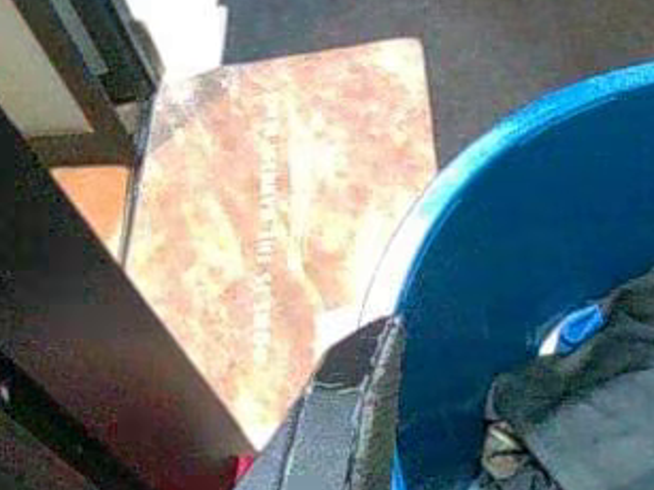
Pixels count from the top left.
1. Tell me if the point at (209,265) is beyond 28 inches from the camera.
yes
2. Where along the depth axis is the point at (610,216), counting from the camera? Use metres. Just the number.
0.405
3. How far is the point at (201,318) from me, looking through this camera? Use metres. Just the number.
0.971
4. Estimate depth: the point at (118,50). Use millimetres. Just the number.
1146
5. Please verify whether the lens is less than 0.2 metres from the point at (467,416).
no
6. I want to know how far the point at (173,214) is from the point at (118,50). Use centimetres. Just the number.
23.6
